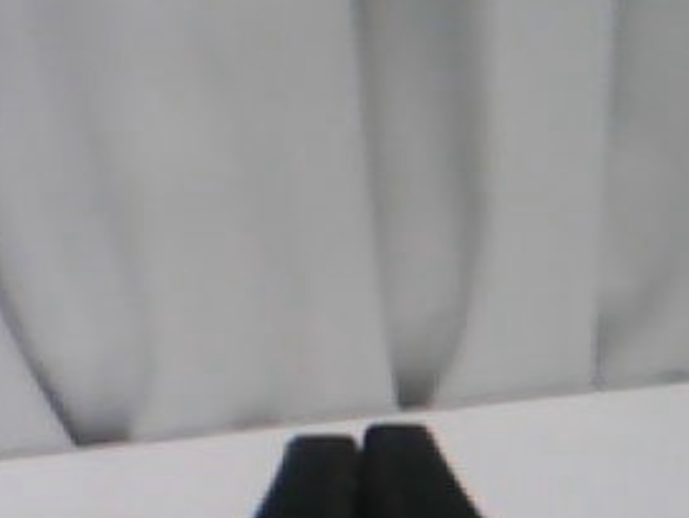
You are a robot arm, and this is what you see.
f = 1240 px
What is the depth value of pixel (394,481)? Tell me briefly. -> The camera is separated from pixel (394,481) by 10.8 cm.
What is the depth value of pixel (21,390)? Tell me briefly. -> The camera is separated from pixel (21,390) by 58.8 cm.
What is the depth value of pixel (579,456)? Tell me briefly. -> The camera is separated from pixel (579,456) by 61.2 cm.
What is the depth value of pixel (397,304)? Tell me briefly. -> The camera is separated from pixel (397,304) by 59.8 cm.
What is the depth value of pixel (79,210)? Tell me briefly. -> The camera is separated from pixel (79,210) by 53.9 cm.
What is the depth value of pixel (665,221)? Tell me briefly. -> The camera is separated from pixel (665,221) by 57.5 cm.
